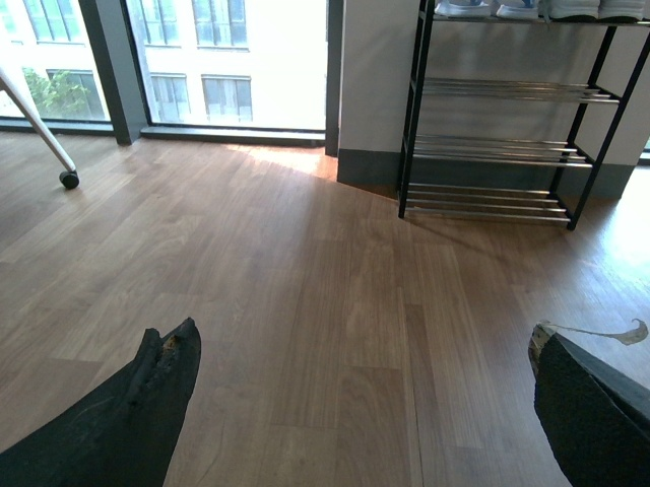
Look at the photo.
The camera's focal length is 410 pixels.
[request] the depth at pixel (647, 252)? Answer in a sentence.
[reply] Its depth is about 104.4 cm.
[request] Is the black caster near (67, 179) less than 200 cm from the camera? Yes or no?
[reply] Yes.
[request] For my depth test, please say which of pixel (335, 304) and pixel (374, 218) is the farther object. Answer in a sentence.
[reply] I think pixel (374, 218).
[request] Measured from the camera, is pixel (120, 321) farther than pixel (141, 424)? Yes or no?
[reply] Yes.
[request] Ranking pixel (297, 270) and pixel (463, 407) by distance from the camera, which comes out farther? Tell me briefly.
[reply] Pixel (297, 270), by depth.
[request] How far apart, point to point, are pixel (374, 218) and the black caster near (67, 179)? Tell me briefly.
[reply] Close to 101.3 cm.
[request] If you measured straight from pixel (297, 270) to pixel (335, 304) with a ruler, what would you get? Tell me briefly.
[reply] Somewhere around 15.0 cm.
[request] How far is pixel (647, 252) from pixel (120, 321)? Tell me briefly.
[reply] About 128.4 cm apart.
